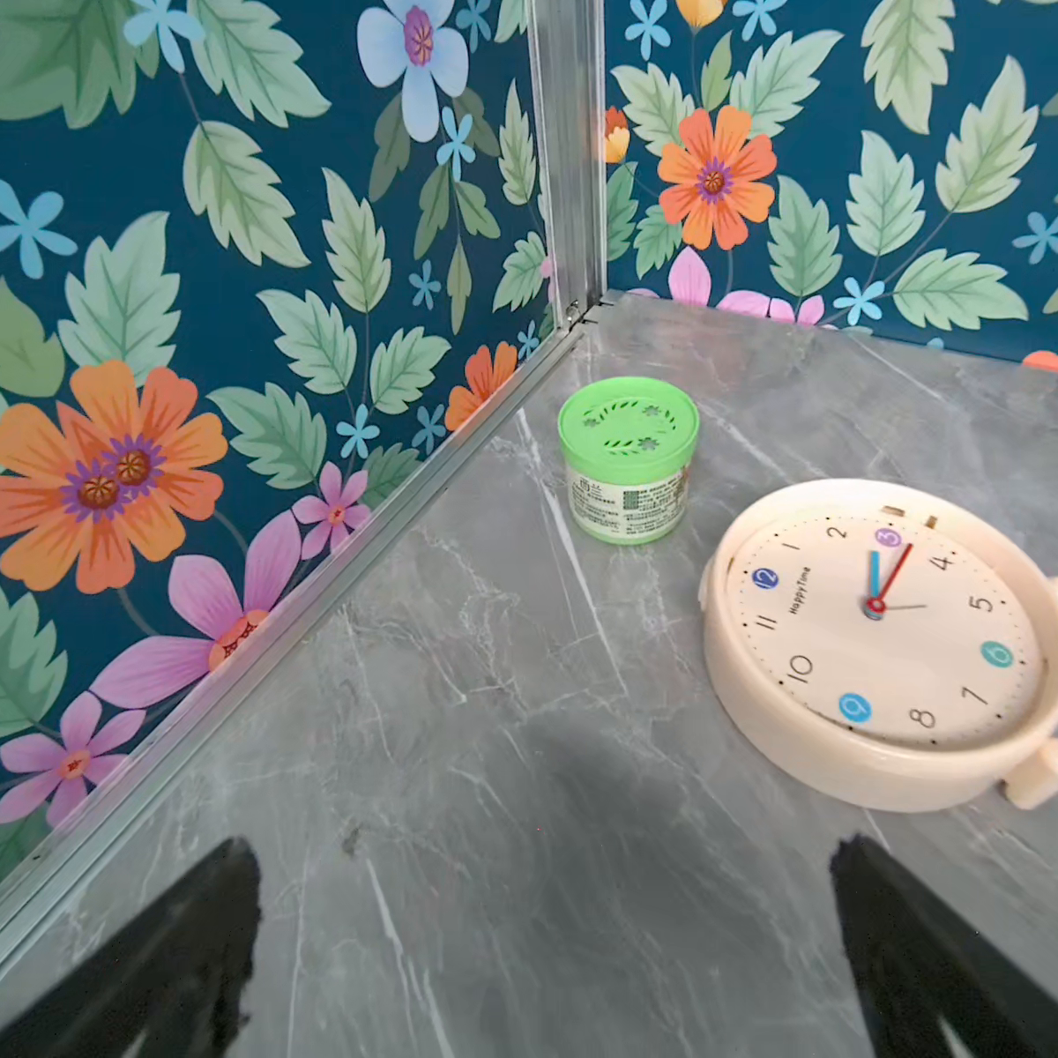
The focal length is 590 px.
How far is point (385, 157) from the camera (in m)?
0.347
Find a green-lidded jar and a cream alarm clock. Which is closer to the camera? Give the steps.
Green-lidded jar: pixel (628, 458), depth ≈ 27.5 cm
Cream alarm clock: pixel (886, 639), depth ≈ 22.2 cm
Depths: 22.2 < 27.5
Closer: cream alarm clock
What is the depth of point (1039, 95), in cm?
31.7
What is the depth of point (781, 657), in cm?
22.2
